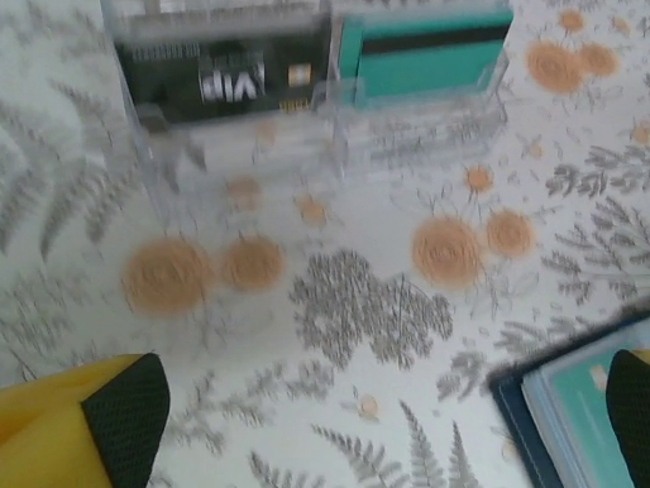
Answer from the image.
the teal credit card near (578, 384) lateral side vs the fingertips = right
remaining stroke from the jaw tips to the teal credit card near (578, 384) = 11.1 cm
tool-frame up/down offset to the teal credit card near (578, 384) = down 12.2 cm
